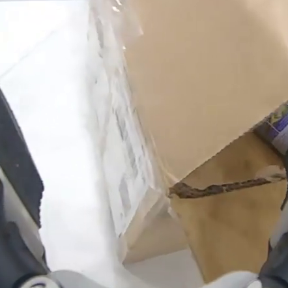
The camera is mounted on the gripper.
From the camera, how far is pixel [157, 124]? (in cm)
16.2
Please determine whether pixel [7, 132] is closer to the camera than pixel [157, 71].
yes
Estimate, in the real 3D scene, the distance from pixel [168, 158] to pixel [7, 132]. (in cm)
7.9
Figure out whether pixel [139, 98] or pixel [184, 135] is nearer the camera.
pixel [184, 135]
Is pixel [150, 120] nearer than 10cm to the camera or not?
no
